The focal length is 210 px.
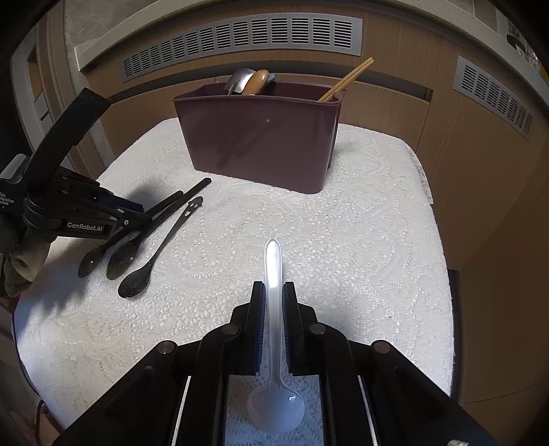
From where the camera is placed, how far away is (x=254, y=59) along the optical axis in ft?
0.990

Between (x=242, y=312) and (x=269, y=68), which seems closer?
(x=242, y=312)

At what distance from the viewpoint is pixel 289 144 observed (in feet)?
0.613

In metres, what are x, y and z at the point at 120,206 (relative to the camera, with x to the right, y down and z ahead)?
(-0.163, -0.029, 0.182)

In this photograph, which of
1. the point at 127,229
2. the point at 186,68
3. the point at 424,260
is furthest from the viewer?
the point at 186,68

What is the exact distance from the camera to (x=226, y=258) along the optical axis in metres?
0.178

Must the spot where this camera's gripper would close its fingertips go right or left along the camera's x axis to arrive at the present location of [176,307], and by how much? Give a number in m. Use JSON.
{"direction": "left", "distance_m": 0.079}

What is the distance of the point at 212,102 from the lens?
175 millimetres

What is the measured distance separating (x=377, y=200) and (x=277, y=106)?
14.8 centimetres

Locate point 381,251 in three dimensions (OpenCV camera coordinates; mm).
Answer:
(99, 17, 176)

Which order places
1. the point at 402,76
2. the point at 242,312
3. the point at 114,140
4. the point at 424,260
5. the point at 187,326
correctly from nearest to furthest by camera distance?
the point at 242,312, the point at 187,326, the point at 424,260, the point at 402,76, the point at 114,140

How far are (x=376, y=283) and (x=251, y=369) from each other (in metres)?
0.131

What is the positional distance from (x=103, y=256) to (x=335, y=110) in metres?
0.277

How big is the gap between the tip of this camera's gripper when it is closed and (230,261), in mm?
62

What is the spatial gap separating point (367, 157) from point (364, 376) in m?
0.293

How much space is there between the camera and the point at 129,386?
4.1cm

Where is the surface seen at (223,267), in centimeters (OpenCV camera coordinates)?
(-4.2, 2.9, 17.2)

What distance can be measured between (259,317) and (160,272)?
0.126m

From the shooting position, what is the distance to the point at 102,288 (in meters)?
0.156

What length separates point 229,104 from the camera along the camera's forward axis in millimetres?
171

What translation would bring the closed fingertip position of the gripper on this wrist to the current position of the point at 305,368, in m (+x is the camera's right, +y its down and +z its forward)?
(0.011, 0.014, -0.063)

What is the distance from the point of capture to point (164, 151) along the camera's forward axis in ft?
1.023

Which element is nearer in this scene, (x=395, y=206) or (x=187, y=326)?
(x=187, y=326)

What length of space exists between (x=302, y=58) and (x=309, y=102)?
25.0 cm

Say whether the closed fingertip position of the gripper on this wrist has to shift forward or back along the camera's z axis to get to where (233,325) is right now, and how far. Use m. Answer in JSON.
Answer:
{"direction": "back", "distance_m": 0.050}

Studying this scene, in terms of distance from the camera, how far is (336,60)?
0.270 meters

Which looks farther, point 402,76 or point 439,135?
point 439,135
